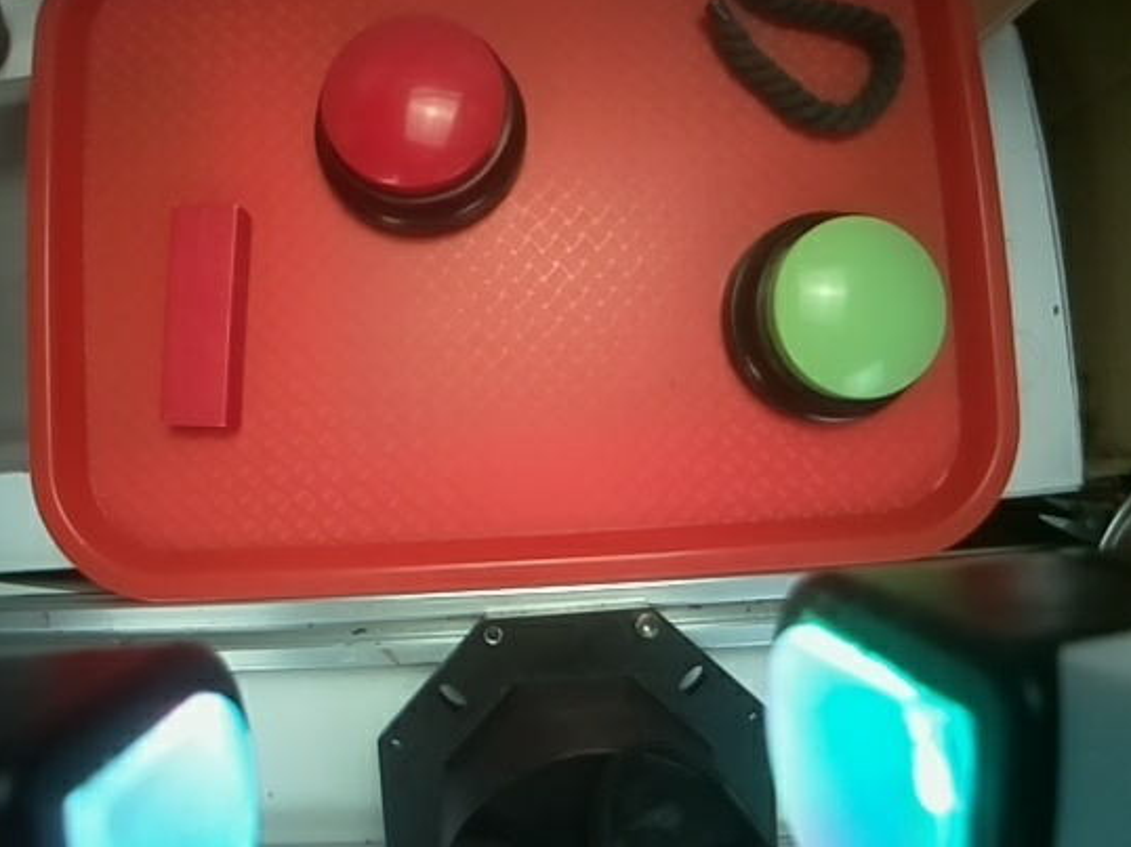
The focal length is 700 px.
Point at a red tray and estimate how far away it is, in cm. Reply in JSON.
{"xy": [509, 404], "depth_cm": 28.9}
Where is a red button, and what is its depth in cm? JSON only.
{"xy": [415, 108], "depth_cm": 25.2}
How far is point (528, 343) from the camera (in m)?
0.29
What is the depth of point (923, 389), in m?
0.29
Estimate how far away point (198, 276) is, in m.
0.28
